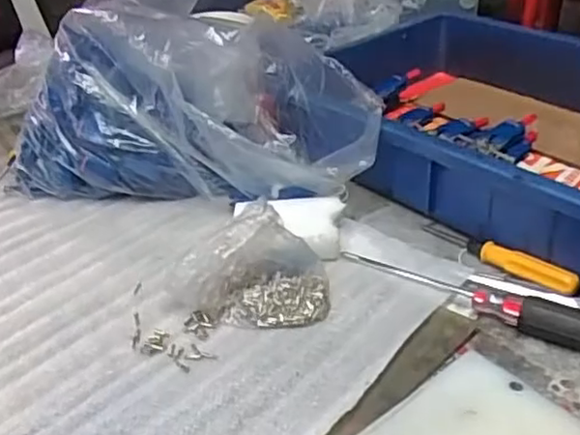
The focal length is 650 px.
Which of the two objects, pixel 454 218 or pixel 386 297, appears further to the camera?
pixel 454 218

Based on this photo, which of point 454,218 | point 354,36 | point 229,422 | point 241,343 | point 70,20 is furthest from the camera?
point 354,36

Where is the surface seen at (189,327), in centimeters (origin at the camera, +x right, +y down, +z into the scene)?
(-6.6, 7.2, 42.7)

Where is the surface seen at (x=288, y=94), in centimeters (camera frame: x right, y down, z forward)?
(-0.1, -11.0, 57.9)

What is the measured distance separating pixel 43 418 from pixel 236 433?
112 millimetres

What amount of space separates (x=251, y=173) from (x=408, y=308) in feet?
0.548

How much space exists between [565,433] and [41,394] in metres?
0.294

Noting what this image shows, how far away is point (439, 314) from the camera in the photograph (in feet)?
1.403

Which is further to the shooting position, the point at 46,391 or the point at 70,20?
the point at 70,20

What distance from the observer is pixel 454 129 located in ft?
2.092

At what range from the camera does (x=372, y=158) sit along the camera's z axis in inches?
20.34

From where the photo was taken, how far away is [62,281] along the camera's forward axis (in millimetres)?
473

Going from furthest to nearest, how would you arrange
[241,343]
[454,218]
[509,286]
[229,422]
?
[454,218] > [509,286] > [241,343] > [229,422]

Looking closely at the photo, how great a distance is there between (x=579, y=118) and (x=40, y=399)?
55.3 cm

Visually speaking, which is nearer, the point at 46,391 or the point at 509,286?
the point at 46,391

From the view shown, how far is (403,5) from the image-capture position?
2.470 ft

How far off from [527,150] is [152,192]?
33.8 centimetres

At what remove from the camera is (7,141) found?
0.682m

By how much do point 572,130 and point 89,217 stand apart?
0.452 metres

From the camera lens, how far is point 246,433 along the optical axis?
35.3cm

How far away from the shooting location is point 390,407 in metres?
0.370

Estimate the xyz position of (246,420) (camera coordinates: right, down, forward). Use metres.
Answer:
(-0.024, 0.113, 0.363)

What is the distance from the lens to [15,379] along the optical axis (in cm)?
39.1
